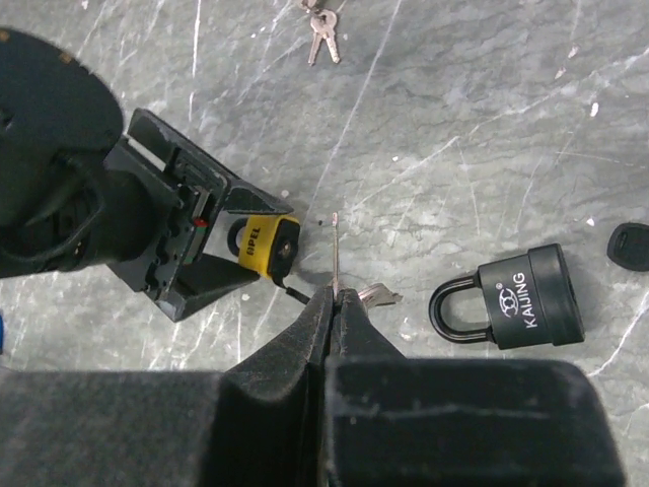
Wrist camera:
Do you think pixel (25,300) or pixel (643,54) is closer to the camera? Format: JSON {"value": "pixel (643,54)"}
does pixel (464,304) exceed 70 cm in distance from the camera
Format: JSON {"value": false}
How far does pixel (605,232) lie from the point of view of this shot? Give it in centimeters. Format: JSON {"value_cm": 24.7}
